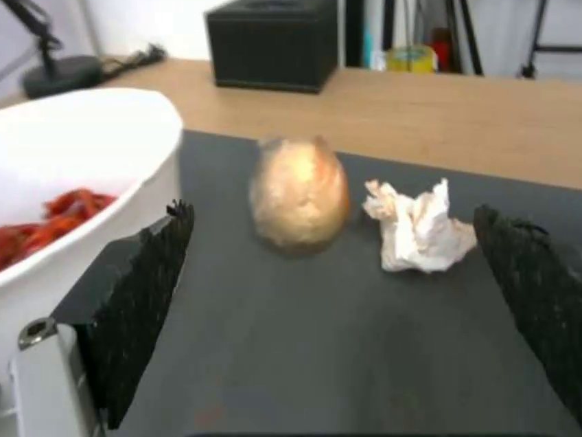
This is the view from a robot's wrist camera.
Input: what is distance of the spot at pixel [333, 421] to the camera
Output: ~0.203 meters.
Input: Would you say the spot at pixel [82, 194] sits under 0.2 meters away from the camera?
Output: No.
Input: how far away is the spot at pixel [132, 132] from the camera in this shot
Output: ~0.327 meters.
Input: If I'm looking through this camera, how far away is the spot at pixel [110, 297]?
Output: ~0.081 meters.
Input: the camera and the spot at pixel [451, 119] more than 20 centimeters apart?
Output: Yes.
